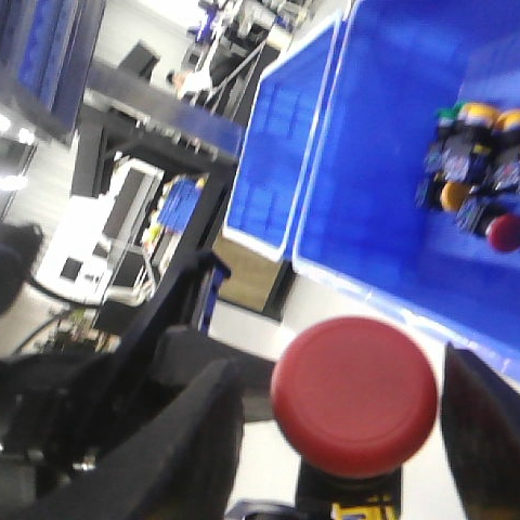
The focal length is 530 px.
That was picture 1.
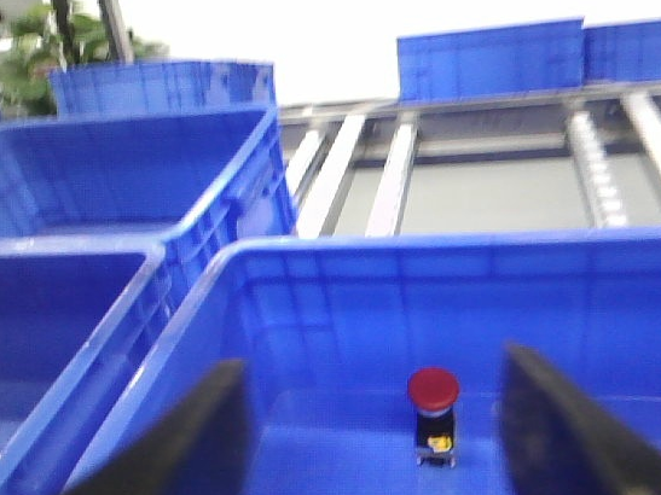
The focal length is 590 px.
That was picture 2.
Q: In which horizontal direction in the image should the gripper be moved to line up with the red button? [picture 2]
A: right
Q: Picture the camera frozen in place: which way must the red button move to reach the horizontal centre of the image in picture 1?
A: left
